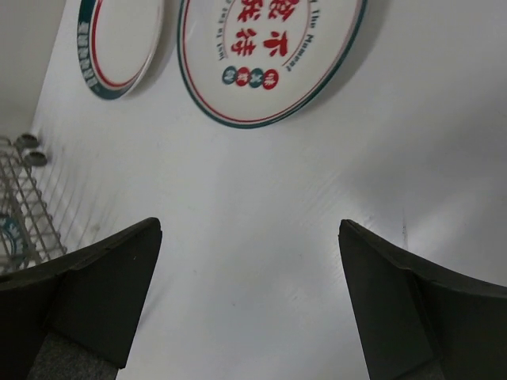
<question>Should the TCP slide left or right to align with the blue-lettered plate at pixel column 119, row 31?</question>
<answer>Left.</answer>
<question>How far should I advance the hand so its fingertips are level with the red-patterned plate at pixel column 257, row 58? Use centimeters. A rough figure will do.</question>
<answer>19cm.</answer>
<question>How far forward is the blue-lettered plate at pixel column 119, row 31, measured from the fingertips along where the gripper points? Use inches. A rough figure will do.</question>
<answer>14in.</answer>
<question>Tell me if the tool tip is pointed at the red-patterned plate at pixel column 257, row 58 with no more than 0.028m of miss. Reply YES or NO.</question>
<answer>YES.</answer>
